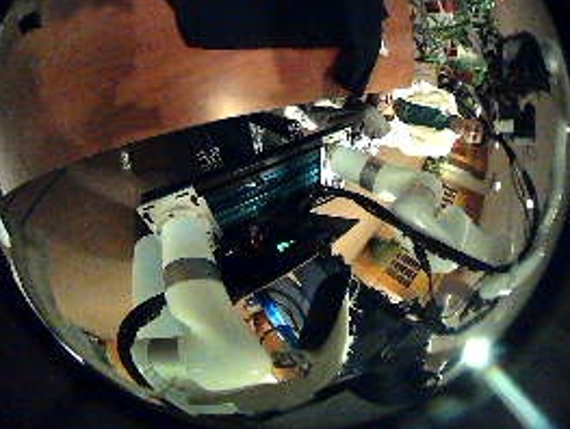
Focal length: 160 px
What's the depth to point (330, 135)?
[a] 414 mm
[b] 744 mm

a

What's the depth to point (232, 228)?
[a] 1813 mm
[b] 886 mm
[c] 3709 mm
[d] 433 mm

d

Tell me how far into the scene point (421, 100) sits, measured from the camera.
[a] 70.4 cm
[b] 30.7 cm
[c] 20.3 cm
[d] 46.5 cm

a

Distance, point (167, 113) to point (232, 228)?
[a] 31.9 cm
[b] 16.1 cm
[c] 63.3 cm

a

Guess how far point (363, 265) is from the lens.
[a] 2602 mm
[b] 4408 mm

b

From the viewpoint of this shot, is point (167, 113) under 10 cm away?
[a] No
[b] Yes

a

